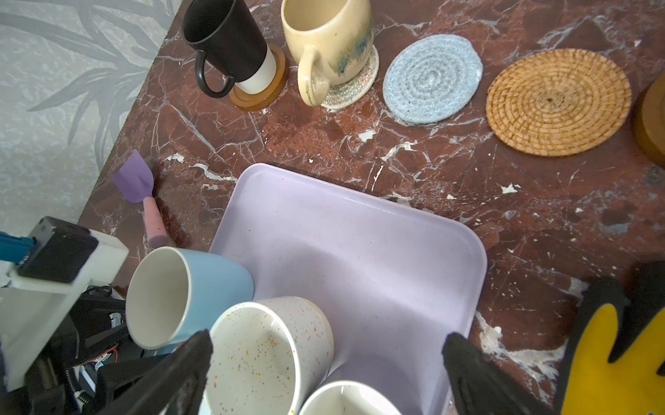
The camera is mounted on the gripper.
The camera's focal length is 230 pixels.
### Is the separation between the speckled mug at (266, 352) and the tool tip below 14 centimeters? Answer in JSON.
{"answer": false}

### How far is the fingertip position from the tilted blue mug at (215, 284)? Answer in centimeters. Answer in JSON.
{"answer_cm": 17.3}

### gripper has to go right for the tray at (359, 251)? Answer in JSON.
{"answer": true}

